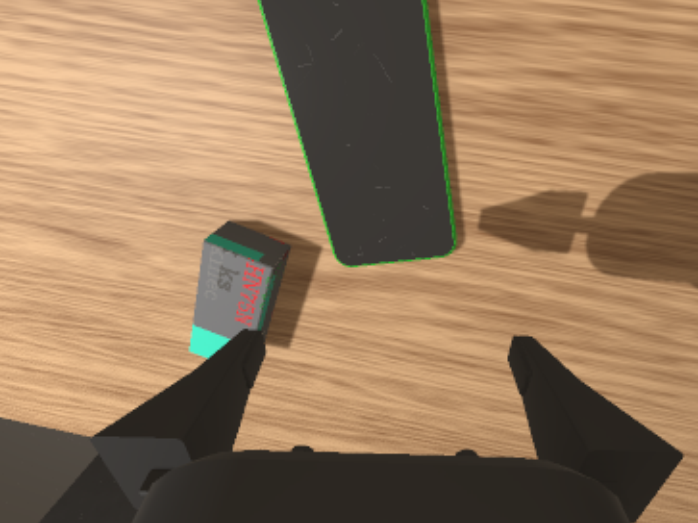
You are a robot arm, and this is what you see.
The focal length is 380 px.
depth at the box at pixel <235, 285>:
239 millimeters
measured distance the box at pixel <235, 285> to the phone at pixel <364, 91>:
136 millimeters
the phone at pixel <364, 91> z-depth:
187 millimeters
